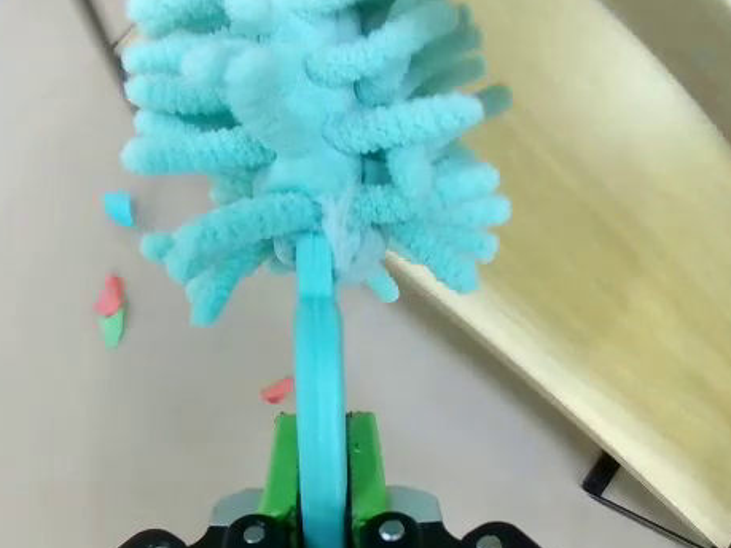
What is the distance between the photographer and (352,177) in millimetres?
99

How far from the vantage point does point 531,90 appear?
23.9cm

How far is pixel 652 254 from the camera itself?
24.8cm

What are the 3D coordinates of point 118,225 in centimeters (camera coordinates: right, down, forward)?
(-16.0, -3.3, 35.0)

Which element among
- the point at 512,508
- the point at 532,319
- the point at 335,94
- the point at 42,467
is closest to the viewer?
the point at 335,94

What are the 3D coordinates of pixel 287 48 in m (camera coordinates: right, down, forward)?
(-0.013, -0.038, 0.092)

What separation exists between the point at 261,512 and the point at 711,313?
249 millimetres

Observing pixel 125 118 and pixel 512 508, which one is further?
pixel 512 508

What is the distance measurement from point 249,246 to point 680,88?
259 millimetres

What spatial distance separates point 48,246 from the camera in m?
0.339

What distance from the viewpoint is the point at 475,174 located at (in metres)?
0.107

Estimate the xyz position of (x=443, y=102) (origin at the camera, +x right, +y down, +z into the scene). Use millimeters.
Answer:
(14, -29, 95)

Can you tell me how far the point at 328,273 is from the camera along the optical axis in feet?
0.334

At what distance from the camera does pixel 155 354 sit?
1.149 ft

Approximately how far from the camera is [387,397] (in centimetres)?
38.1

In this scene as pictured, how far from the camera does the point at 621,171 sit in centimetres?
24.7

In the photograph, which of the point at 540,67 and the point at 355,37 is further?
the point at 540,67

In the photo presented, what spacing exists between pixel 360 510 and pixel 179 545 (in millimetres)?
35

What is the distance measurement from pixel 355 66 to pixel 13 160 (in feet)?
1.126

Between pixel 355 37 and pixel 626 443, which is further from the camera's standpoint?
pixel 626 443

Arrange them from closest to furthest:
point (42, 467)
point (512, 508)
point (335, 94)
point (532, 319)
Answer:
1. point (335, 94)
2. point (532, 319)
3. point (42, 467)
4. point (512, 508)

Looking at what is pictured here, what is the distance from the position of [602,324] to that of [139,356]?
27.5cm

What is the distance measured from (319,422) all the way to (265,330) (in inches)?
10.46
